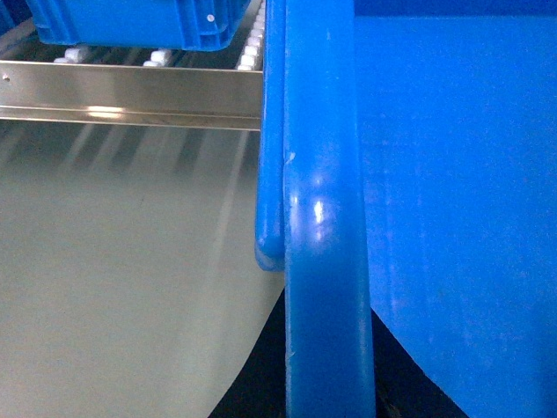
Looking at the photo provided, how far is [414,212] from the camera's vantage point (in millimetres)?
227

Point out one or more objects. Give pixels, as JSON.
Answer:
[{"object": "shelf", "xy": [128, 95]}]

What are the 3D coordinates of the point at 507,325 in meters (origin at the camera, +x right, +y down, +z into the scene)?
(0.141, 0.072, 0.214)

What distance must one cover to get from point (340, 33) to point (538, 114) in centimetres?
23.7

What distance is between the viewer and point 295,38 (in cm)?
7.9

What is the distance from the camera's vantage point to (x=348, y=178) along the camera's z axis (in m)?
0.069

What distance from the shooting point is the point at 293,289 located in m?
0.064

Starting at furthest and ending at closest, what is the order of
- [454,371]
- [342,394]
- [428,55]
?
1. [428,55]
2. [454,371]
3. [342,394]

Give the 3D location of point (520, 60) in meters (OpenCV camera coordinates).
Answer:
(0.176, -0.109, 0.256)

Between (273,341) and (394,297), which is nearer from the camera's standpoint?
(273,341)

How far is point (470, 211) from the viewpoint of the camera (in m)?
0.228

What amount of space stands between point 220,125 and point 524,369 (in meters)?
0.513

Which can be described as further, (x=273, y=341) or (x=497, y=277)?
(x=497, y=277)

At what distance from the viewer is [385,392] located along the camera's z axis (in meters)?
0.063

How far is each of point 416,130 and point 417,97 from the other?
2.6cm

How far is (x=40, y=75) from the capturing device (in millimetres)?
562

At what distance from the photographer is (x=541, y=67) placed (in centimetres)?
25.4
